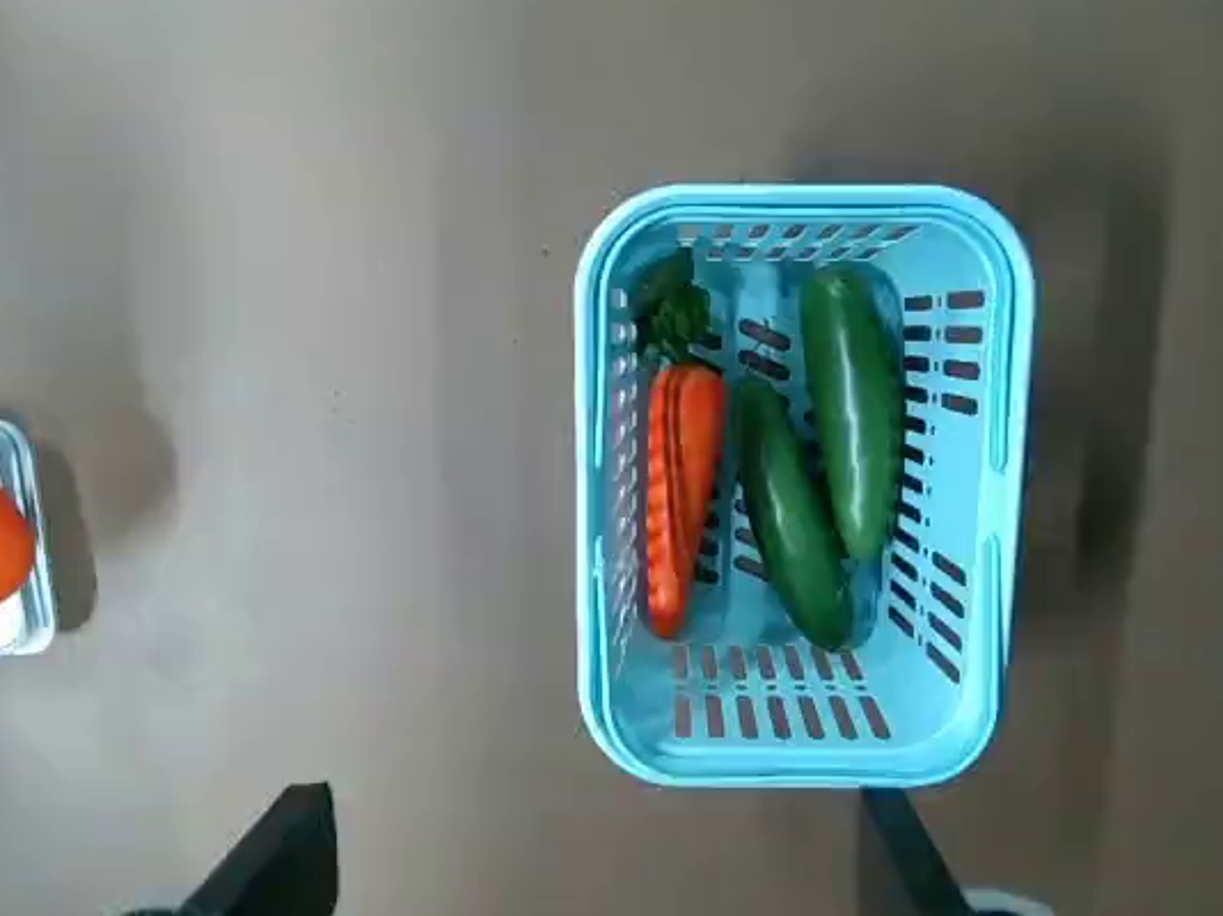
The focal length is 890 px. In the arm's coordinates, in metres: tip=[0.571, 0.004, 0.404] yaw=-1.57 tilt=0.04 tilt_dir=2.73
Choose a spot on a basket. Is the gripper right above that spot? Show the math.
Basket: pixel (786, 733)
Where the gripper would land: (648, 483)
Error right in the picture ≈ 0.071 m
Error up in the picture ≈ -0.117 m
Picture right, in the arm's axes = (cos(yaw), sin(yaw)) = (cos(-1.57), sin(-1.57)) = (0.001, -1.000)
Picture up, in the arm's axes = (-sin(yaw), cos(yaw)) = (1.000, 0.001)
Move = error right × picture right + error up × picture up = 0.071 × (0.001, -1.000) + (-0.117) × (1.000, 0.001) = (-0.117, -0.071) m
Goal = tip + move = (0.571, 0.004) + (-0.117, -0.071) = (0.454, -0.067) m
Distance to move = √((-0.117)² + (-0.071)²) = 0.137 m
Lined up (within 0.02 m)? 0.137 ≥ 0.02, so no
